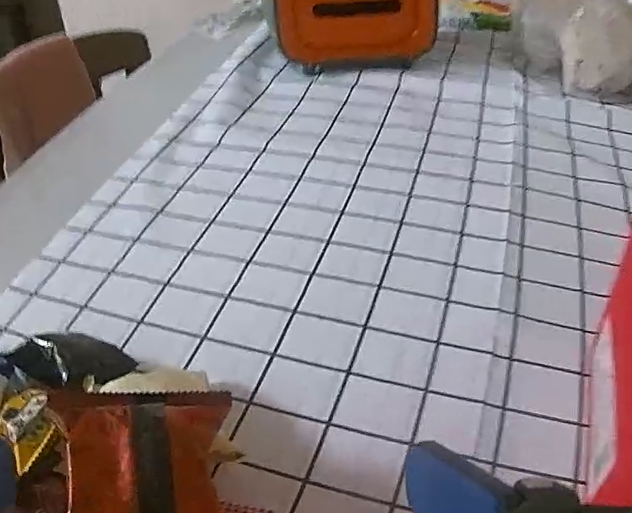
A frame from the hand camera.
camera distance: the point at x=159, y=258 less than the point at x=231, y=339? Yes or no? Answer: no
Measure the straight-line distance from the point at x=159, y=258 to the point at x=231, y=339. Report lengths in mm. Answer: That's roughly 107 mm.
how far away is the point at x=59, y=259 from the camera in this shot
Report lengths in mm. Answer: The camera is 465 mm from the point at x=59, y=259.
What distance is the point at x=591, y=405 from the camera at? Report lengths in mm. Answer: About 339 mm from the camera.
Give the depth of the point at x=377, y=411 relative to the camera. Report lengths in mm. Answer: I'd say 347 mm.
